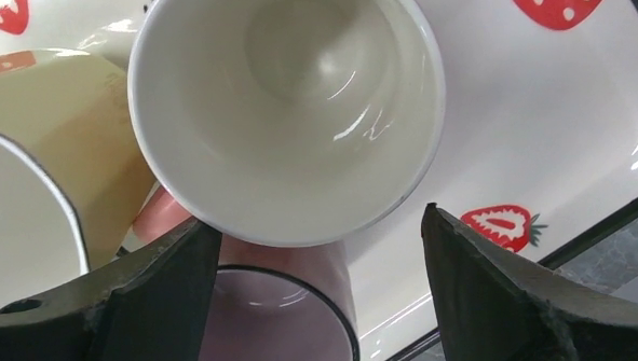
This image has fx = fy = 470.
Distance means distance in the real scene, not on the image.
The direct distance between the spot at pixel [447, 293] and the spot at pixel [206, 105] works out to 0.091 m.
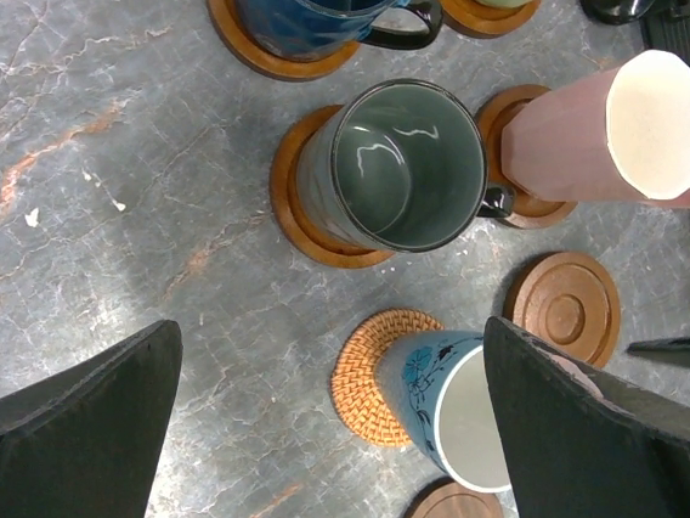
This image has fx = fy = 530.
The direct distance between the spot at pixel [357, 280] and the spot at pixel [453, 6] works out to 0.206 m.
